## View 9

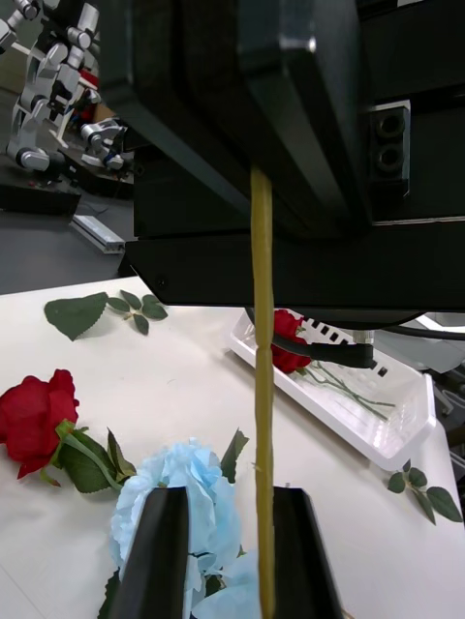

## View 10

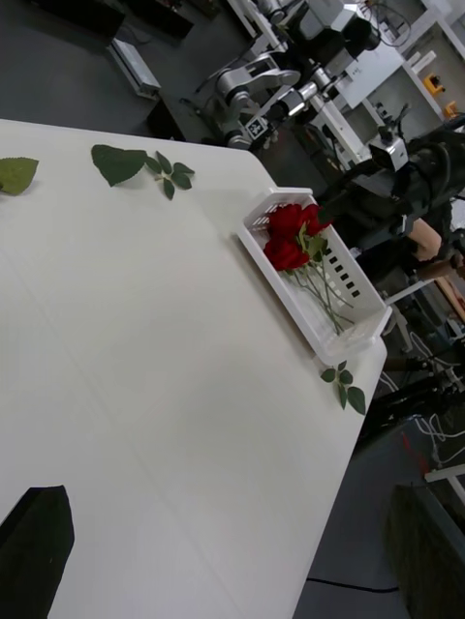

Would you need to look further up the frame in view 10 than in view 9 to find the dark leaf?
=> yes
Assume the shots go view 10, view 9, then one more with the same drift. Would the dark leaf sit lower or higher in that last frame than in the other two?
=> lower
